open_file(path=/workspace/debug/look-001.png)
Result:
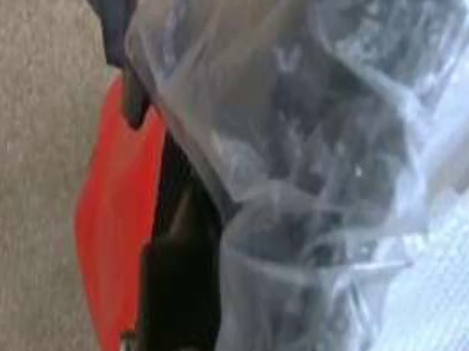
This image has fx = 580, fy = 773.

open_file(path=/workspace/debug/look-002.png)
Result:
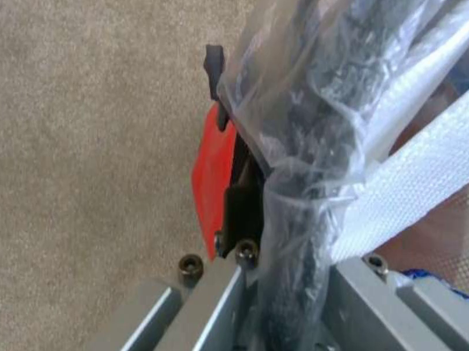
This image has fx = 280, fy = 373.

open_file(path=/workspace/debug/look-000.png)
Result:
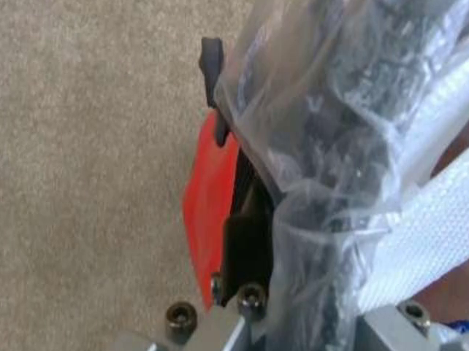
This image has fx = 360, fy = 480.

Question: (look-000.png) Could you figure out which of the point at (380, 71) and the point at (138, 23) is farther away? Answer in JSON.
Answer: {"answer": "point at (138, 23)"}

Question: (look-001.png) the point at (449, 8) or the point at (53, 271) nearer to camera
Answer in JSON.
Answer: {"answer": "point at (449, 8)"}

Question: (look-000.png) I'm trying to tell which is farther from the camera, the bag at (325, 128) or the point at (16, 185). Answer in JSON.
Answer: {"answer": "point at (16, 185)"}

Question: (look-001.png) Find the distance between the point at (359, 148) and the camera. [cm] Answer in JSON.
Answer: {"answer_cm": 8.5}

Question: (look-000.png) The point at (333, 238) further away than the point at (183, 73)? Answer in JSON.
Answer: {"answer": false}

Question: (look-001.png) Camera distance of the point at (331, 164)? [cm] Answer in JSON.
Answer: {"answer_cm": 8.7}

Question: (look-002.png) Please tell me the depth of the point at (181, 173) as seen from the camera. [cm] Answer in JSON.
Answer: {"answer_cm": 42.2}

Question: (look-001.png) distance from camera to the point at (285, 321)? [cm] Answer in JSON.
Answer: {"answer_cm": 8.7}

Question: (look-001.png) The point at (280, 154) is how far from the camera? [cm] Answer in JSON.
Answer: {"answer_cm": 9.2}

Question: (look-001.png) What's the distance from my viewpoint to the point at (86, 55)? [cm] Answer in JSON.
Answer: {"answer_cm": 43.8}

